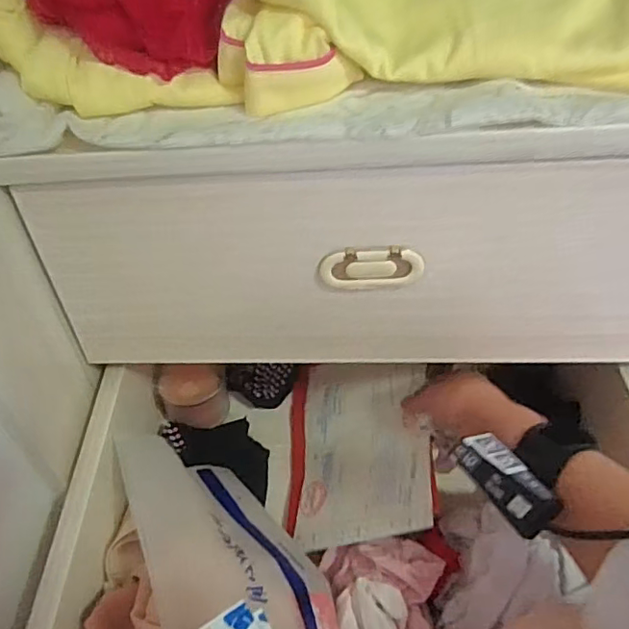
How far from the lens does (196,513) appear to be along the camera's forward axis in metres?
0.45

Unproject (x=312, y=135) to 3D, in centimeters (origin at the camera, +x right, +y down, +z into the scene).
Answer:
(-0.5, -10.3, 33.4)

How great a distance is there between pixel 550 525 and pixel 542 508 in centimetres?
1.4

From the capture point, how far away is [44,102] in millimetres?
360

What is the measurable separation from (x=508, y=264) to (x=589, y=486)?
0.16m

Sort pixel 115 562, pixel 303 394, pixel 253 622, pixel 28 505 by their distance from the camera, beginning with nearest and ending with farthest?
pixel 253 622 → pixel 28 505 → pixel 115 562 → pixel 303 394

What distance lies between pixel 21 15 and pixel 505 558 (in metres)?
0.52

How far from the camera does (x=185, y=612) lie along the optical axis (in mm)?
363

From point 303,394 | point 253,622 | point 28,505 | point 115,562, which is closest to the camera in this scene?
point 253,622

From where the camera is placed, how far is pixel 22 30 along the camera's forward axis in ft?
1.12

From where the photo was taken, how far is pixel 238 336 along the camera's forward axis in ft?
1.80

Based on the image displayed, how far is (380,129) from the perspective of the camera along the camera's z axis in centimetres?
33.8

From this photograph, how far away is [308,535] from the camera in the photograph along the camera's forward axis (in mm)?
515

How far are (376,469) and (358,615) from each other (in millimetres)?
136

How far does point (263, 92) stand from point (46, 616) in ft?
1.23

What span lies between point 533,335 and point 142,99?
1.177 feet

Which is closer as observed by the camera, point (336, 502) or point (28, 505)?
point (28, 505)

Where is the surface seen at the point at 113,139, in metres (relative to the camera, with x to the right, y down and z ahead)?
(-0.124, -0.104, 0.331)

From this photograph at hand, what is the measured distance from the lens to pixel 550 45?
35.6 centimetres

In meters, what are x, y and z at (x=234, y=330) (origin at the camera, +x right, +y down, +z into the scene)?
(-0.084, 0.018, 0.542)

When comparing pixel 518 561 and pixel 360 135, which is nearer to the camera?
pixel 360 135

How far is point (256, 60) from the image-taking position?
33.5 cm

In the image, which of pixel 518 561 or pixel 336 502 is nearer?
pixel 518 561
